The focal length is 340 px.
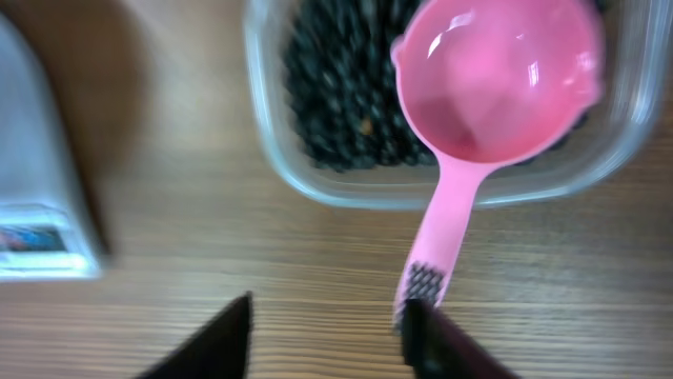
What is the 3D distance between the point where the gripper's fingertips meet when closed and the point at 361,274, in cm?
15.8

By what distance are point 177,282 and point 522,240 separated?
259mm

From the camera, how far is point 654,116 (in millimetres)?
196

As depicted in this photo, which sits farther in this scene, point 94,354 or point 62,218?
point 94,354

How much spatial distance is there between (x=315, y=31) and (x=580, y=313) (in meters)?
0.25

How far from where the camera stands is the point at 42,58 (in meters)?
0.23

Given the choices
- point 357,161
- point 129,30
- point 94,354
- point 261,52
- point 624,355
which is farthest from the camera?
point 94,354

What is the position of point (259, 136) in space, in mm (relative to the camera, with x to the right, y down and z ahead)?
(-50, -35, 229)

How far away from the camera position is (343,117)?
0.544 ft

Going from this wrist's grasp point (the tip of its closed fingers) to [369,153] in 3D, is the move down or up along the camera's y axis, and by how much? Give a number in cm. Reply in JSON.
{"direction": "up", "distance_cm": 5.3}

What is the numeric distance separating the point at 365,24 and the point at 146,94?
161 millimetres

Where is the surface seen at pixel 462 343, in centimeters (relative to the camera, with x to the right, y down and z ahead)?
(2.6, 3.1, 6.8)

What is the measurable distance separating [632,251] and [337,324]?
8.16 inches

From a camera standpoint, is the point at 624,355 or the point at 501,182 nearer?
the point at 501,182

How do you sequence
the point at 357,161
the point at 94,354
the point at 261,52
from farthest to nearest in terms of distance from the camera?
the point at 94,354, the point at 357,161, the point at 261,52

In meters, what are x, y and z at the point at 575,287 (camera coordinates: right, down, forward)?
(0.166, 0.068, 0.231)

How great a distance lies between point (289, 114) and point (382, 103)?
0.146 ft

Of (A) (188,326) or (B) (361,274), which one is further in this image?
(A) (188,326)

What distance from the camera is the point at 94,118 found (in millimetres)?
240

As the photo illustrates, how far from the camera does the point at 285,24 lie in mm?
153

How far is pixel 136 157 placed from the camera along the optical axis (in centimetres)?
24.5

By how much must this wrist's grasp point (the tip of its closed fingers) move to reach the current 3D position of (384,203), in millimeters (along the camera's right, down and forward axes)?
(24, -28, 61)

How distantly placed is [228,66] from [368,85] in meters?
0.11

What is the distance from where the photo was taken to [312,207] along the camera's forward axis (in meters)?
0.24

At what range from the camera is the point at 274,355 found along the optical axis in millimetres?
281

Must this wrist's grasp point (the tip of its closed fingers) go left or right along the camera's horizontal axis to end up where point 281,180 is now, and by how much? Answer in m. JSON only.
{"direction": "left", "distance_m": 0.036}

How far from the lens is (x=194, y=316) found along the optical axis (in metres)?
0.28
